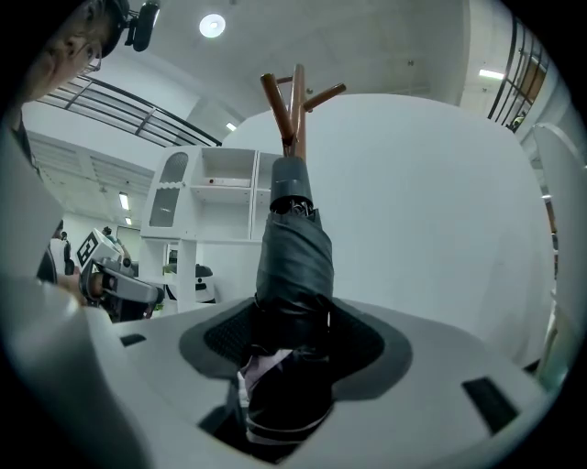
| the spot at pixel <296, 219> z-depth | 4.2 inches. |
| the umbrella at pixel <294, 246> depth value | 3.9 inches. |
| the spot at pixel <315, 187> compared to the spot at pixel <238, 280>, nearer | The spot at pixel <315, 187>. |
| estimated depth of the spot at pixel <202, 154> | 30.7 inches. |
